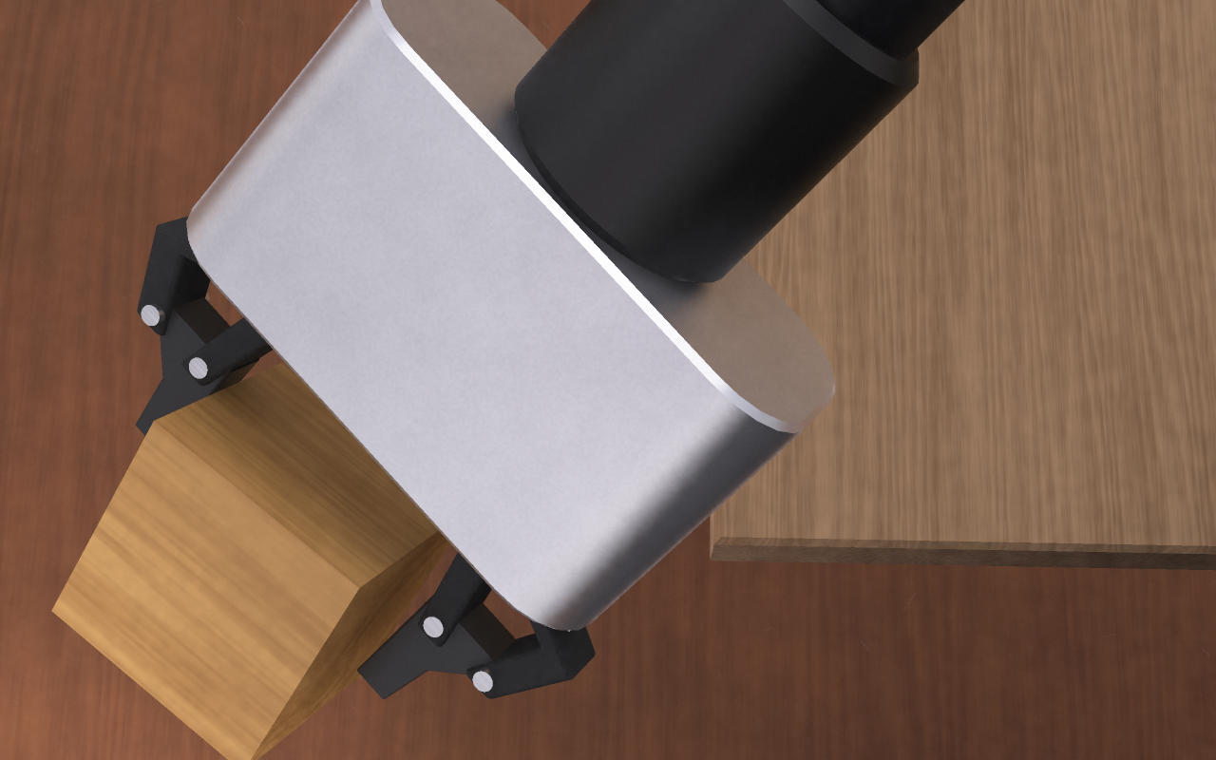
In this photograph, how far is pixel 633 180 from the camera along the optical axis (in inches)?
12.05

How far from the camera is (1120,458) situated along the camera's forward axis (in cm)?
52.1

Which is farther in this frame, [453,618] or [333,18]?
[333,18]

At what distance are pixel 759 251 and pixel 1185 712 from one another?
2.790 feet

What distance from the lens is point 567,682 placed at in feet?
4.162

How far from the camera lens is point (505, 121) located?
322 millimetres

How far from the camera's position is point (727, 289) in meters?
0.339

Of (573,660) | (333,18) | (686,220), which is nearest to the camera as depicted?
(686,220)

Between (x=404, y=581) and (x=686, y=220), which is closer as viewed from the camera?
(x=686, y=220)

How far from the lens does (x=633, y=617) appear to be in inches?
50.42

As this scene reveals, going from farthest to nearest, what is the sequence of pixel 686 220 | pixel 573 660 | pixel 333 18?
pixel 333 18 → pixel 573 660 → pixel 686 220

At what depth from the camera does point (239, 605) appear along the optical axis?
358 millimetres

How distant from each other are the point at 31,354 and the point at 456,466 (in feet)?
3.569

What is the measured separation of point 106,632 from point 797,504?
21.7 cm

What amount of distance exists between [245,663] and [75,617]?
0.041m

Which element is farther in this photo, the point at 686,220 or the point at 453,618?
the point at 453,618

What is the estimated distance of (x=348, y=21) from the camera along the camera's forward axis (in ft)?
1.063

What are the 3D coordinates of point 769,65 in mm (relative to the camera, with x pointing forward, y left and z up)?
(293, -27, 52)

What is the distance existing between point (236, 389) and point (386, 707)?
3.014ft

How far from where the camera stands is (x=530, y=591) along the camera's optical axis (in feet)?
1.093

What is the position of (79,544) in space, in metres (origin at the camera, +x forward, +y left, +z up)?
(1.299, 0.386, -0.120)

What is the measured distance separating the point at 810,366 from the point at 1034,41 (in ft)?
0.846

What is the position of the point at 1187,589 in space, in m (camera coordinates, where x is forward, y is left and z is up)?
(1.282, -0.418, -0.151)
